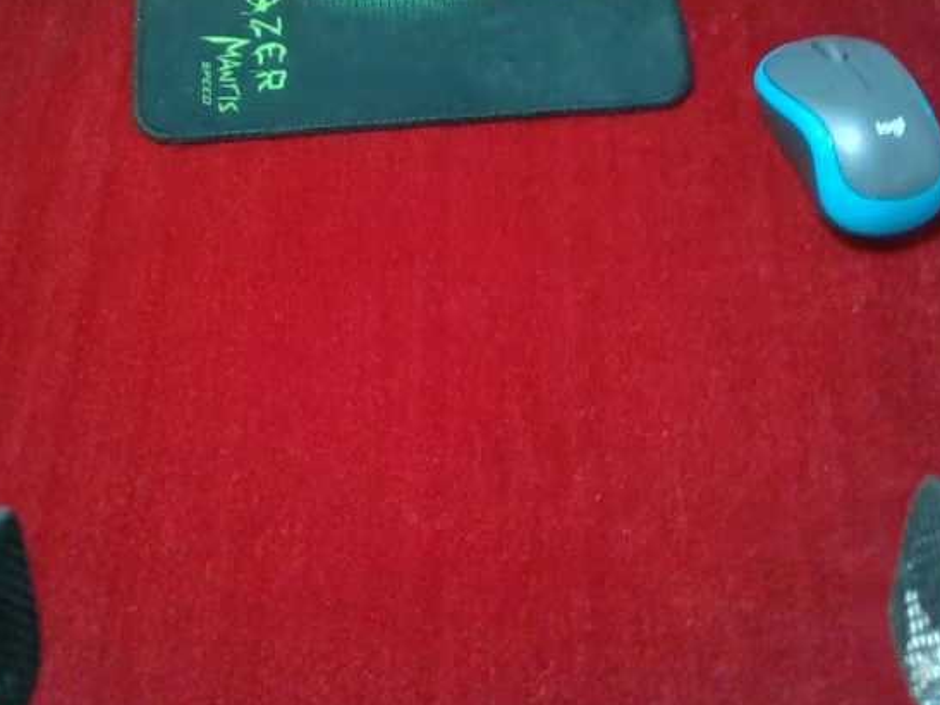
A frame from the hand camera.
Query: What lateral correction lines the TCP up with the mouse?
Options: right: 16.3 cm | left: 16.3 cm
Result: right: 16.3 cm
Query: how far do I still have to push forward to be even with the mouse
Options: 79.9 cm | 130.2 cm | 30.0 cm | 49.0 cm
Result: 30.0 cm
